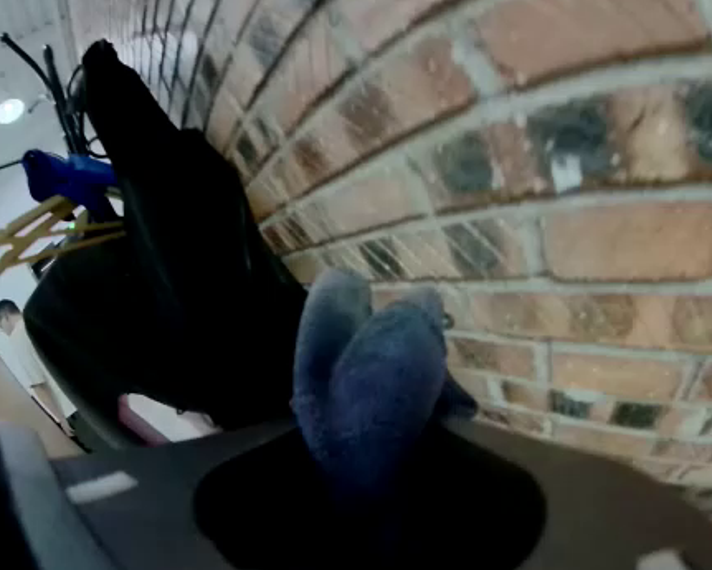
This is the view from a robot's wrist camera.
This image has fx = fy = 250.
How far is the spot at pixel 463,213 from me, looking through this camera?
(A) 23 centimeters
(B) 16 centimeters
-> B
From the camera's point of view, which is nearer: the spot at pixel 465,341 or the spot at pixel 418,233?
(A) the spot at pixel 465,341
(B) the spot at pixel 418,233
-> B
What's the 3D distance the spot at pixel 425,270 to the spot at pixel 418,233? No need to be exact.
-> 4 centimeters
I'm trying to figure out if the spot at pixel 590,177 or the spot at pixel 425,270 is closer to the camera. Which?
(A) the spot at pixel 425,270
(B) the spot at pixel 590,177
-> B
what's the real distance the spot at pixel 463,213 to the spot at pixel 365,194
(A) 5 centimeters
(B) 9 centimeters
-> B
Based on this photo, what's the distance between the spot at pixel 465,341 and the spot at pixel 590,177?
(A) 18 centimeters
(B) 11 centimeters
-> A
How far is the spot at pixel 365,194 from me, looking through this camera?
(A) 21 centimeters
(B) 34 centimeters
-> A
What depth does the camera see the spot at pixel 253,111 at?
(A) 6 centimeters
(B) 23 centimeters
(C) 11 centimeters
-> B
